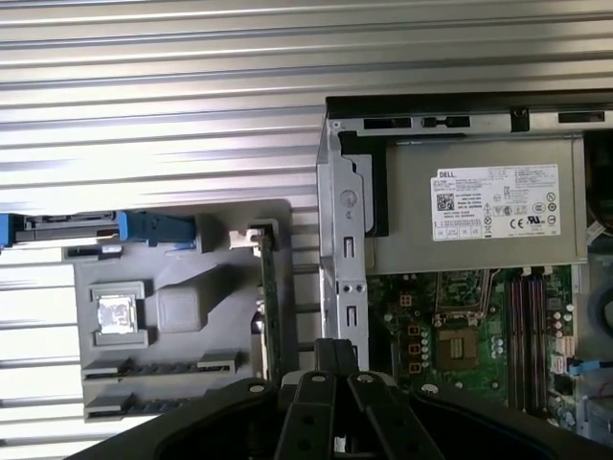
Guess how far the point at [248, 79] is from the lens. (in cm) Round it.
38 cm
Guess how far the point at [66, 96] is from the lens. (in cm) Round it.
38 cm
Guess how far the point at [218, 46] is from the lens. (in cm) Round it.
38 cm
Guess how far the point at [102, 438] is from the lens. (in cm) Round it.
38 cm
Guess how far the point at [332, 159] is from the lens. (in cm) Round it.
21 cm
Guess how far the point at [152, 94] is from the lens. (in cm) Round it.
38 cm
